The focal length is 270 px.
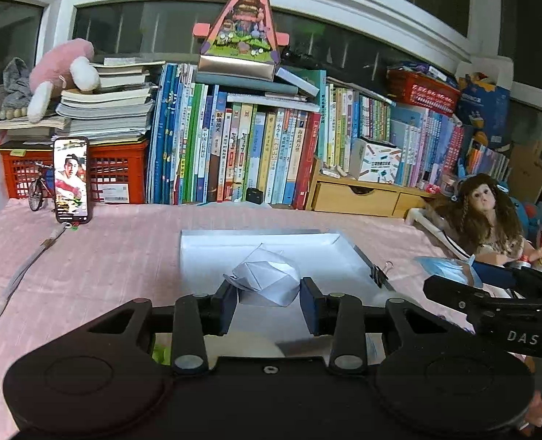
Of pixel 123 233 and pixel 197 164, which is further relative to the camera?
pixel 197 164

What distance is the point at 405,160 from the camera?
64.2 centimetres

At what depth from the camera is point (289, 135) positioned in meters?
0.580

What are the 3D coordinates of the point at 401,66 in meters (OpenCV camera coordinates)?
(0.364, -0.428, 0.610)

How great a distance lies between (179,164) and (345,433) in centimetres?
54.7

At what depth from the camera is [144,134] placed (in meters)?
0.466

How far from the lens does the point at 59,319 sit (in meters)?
0.240

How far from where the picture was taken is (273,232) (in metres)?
0.468

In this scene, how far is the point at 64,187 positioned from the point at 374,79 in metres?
0.924

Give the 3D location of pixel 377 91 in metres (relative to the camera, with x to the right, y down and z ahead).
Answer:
(0.272, -0.328, 0.603)

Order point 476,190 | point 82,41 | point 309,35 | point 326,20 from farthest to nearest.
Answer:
point 309,35 > point 326,20 > point 476,190 > point 82,41

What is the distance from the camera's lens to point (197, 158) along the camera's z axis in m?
0.546

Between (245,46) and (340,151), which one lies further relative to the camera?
(340,151)

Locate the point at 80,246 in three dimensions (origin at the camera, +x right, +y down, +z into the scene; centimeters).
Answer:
(-31.2, 4.4, 36.7)

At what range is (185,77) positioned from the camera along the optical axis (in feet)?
1.443

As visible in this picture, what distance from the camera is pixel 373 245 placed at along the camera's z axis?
1.766 feet

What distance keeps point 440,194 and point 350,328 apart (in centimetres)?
76.8

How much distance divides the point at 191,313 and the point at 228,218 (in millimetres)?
460

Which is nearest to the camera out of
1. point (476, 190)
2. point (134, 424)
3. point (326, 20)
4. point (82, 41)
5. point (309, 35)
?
point (134, 424)

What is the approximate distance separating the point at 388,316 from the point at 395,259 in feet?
1.536

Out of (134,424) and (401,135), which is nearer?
(134,424)

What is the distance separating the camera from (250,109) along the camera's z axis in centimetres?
52.8

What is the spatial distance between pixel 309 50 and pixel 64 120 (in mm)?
661
